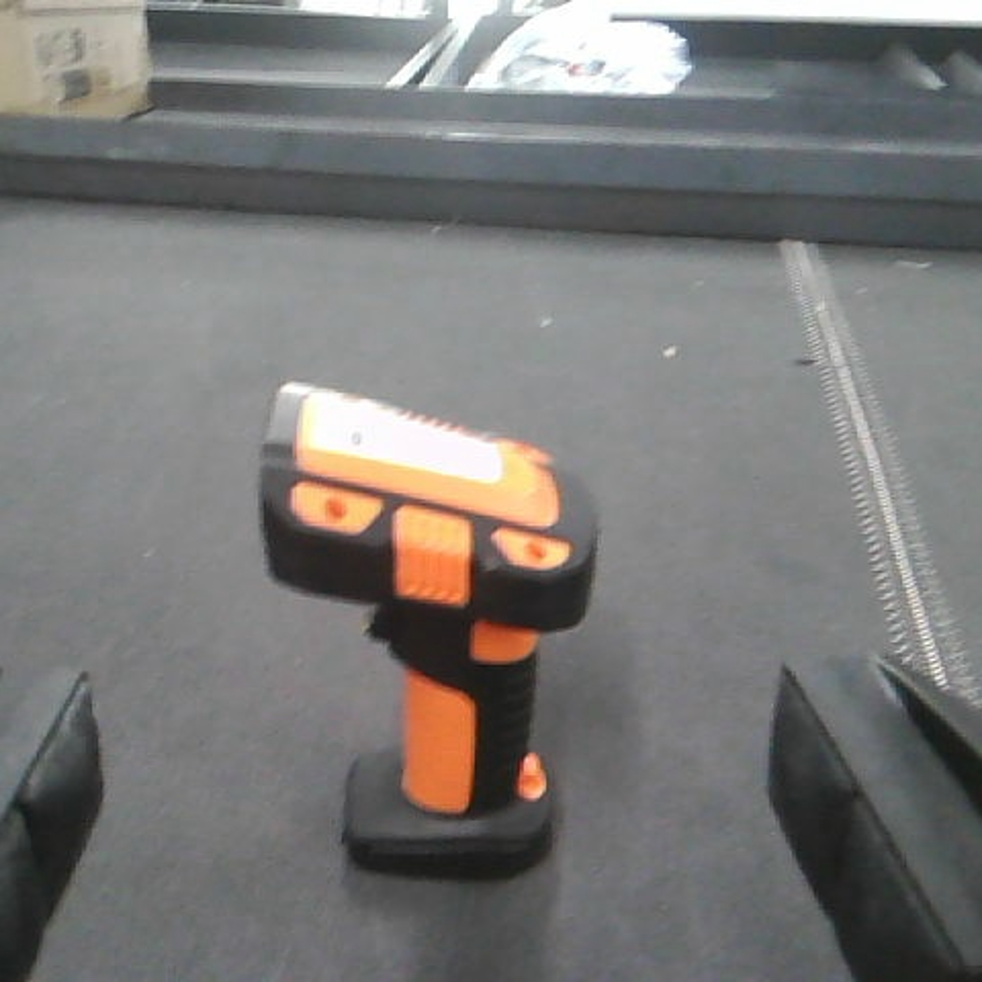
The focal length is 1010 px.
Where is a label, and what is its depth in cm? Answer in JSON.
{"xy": [354, 428], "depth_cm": 29.1}
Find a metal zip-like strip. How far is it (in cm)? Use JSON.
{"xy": [923, 635], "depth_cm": 47.3}
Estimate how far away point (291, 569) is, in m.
0.275
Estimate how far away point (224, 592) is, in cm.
50.2
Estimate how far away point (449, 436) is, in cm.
30.3
